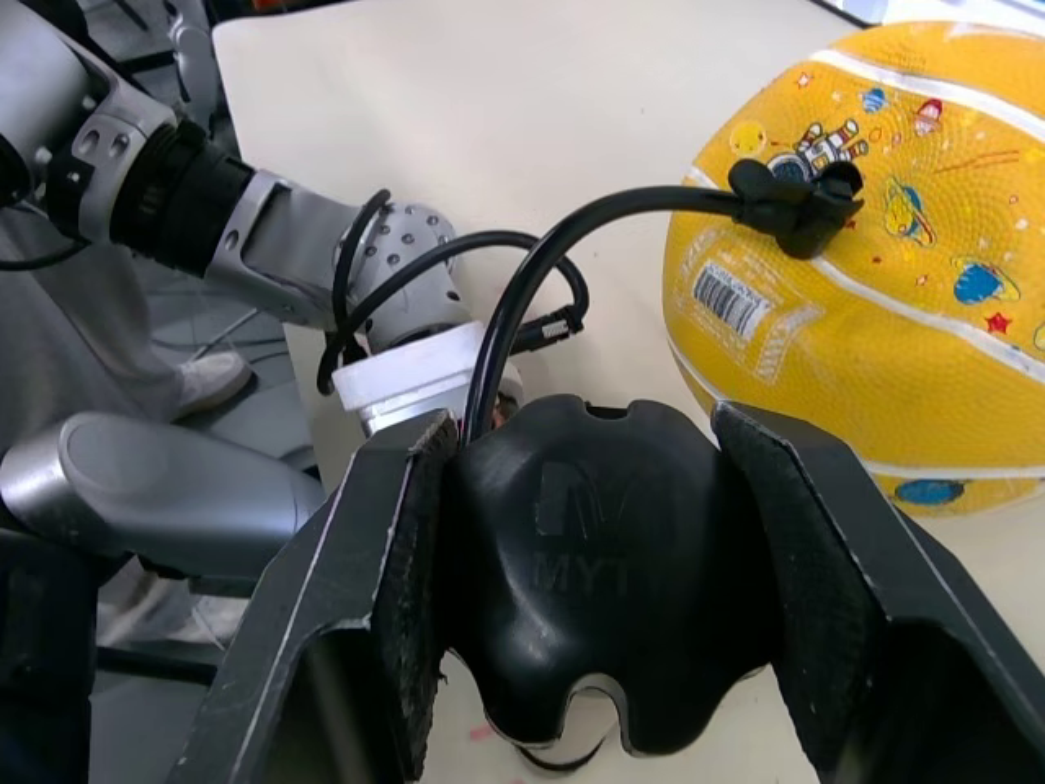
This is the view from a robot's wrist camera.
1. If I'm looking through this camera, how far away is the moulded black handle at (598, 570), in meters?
0.073 m
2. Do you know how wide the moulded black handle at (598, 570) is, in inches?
1.5 in
